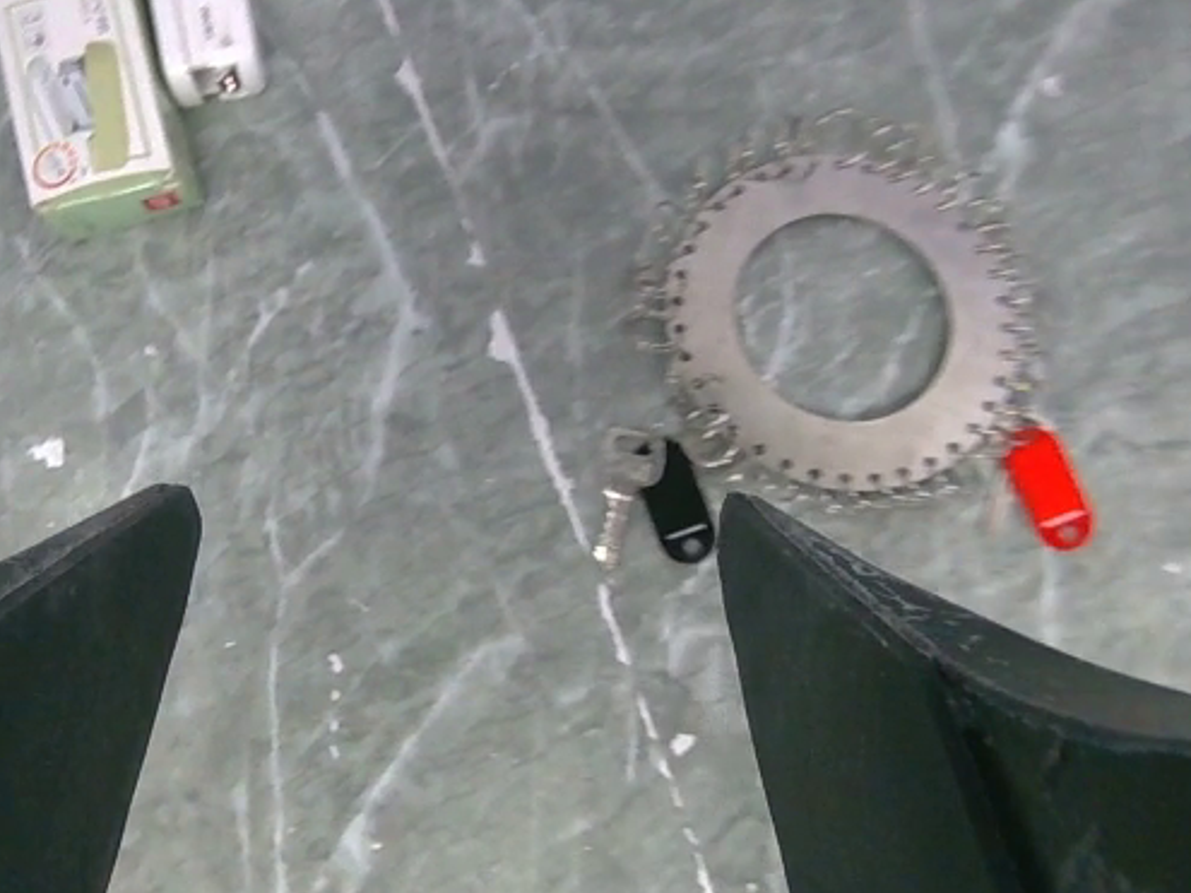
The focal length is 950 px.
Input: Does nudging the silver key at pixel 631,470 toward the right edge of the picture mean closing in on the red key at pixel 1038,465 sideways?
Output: Yes.
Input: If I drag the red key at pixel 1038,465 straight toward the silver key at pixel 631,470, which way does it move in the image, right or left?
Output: Left.
